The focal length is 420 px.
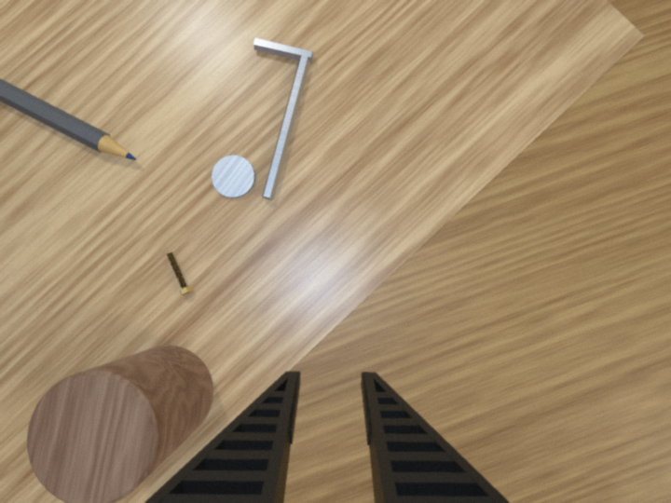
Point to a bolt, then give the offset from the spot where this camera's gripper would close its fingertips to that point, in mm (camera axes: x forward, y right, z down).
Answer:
(179,275), offset (66, -68, -26)

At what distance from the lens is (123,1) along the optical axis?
20.1 centimetres

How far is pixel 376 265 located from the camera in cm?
18.9

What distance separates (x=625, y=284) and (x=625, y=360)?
0.108 feet

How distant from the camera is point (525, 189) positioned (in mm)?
190

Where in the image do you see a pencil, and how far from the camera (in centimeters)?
[61, 120], 18.8 centimeters

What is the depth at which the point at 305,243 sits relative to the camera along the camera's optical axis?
0.190 metres

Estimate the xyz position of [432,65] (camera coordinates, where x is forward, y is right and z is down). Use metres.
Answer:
(0.195, 0.045, -0.086)

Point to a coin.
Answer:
(233, 176)

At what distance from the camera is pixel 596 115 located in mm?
192

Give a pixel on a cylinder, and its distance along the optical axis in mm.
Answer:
(116,423), 129 mm

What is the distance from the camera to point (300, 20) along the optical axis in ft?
0.650

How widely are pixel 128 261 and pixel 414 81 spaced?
0.508ft

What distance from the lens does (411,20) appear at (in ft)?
0.646

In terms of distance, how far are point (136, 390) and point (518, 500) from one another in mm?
162

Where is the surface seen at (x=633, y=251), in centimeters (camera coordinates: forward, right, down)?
(18.7, 13.2, 0.0)

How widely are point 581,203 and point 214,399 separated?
185 mm

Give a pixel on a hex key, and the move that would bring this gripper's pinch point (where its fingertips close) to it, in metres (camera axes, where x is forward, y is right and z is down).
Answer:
(290, 108), offset (0.069, -0.019, -0.101)

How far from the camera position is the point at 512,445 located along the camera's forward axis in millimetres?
182
